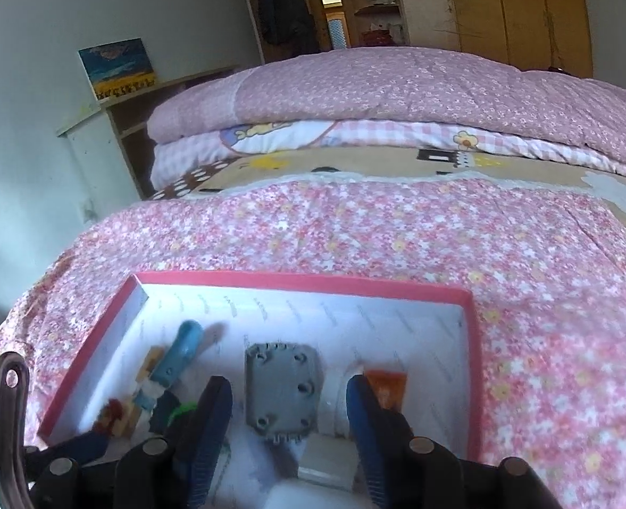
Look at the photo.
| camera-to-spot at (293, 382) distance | 7.3 inches. |
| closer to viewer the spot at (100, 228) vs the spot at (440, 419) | The spot at (440, 419). |
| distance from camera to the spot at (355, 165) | 22.1 inches. |
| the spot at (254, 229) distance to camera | 14.7 inches. |
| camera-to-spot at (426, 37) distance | 79.5 inches. |
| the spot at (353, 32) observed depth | 99.2 inches. |
